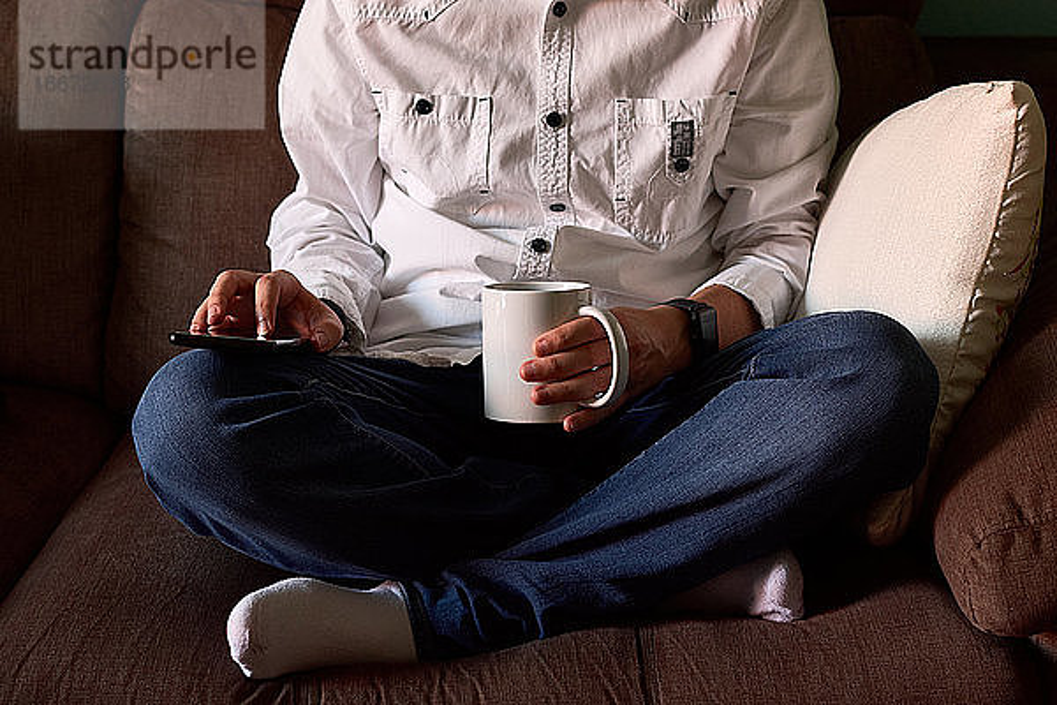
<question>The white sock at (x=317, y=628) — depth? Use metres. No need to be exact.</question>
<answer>approximately 1.4 m</answer>
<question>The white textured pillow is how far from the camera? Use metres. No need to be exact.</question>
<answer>approximately 1.5 m</answer>
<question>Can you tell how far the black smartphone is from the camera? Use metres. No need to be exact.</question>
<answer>approximately 1.5 m</answer>
